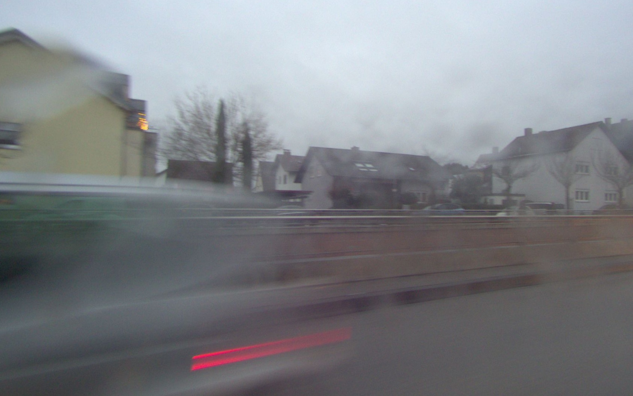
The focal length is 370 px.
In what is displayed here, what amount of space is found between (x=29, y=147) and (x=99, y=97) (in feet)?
13.5

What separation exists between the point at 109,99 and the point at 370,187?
2871 centimetres

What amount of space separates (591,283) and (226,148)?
24916mm

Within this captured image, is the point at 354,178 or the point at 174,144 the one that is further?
the point at 354,178

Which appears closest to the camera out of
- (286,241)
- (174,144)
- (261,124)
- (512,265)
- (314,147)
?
(286,241)

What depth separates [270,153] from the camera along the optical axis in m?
28.4

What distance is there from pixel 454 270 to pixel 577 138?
4027 cm

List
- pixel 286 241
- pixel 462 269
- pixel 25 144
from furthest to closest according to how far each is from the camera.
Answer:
pixel 25 144 > pixel 462 269 > pixel 286 241

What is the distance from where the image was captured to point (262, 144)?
27616 mm

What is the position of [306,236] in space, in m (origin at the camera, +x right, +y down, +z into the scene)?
(-0.06, 0.22, 2.19)

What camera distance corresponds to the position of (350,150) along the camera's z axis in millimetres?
45824

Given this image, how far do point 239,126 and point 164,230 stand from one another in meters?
26.9

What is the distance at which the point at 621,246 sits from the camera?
10.1 m

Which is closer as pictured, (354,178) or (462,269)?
(462,269)

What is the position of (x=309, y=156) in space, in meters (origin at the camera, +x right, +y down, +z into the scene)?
(-0.79, -4.92, 45.47)

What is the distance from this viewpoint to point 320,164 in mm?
40333

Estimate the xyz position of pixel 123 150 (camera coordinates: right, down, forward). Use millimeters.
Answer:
(-11226, -2686, 21906)

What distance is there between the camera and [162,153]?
48.4 feet

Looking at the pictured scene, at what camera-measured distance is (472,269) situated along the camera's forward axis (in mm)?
7299

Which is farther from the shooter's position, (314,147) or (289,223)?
(314,147)

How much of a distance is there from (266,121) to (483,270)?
2080 cm

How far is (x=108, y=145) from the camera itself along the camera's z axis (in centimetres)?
2059

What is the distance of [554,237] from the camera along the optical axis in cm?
902
